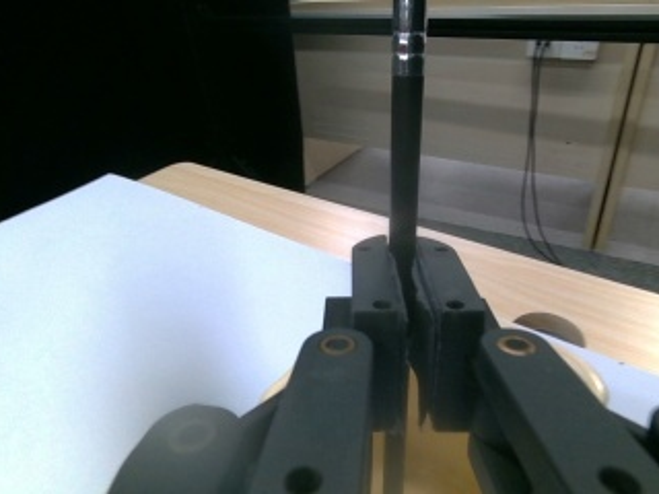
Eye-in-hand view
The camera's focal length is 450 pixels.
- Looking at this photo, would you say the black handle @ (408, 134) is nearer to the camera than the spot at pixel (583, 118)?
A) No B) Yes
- B) Yes
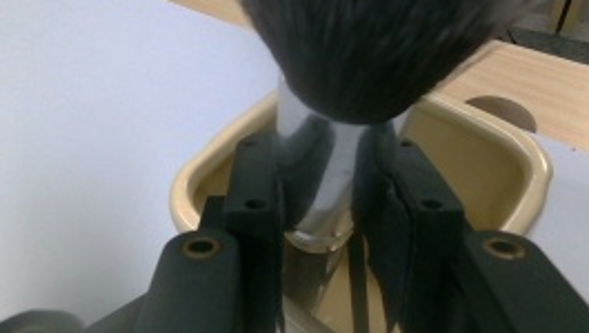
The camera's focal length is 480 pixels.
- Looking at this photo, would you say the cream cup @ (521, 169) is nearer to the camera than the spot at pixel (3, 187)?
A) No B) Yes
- B) Yes
